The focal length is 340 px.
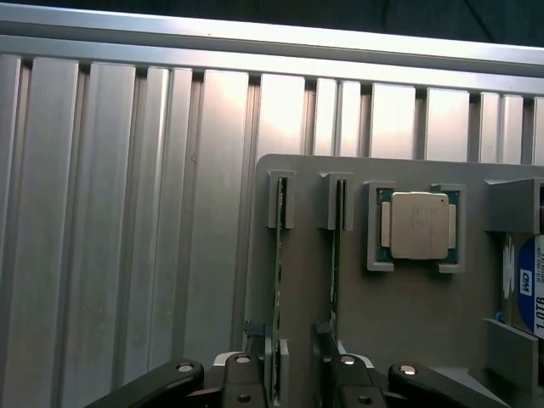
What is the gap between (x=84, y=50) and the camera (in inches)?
9.08

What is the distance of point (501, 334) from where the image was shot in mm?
212

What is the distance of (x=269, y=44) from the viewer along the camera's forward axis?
0.236m

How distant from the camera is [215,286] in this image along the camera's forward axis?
0.747 ft

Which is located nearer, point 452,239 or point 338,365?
point 338,365

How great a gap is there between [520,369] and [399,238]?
103 mm

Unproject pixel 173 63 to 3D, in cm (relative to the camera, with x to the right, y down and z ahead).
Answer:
(-6.8, -10.1, 23.2)

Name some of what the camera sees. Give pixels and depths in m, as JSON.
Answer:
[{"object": "ram", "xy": [279, 271], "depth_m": 0.212}, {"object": "grey holder", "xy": [407, 298], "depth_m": 0.225}]

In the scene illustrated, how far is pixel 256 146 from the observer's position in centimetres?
23.4

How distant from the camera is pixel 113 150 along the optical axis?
0.229 metres

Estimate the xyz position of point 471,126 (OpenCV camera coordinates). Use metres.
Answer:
(0.146, -0.060, 0.242)

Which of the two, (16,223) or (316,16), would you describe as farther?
(316,16)

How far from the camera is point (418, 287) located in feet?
0.740

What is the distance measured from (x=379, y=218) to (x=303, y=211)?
0.049 meters

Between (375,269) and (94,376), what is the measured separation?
200 mm

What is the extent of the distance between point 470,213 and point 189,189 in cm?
19.5

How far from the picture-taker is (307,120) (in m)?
0.236
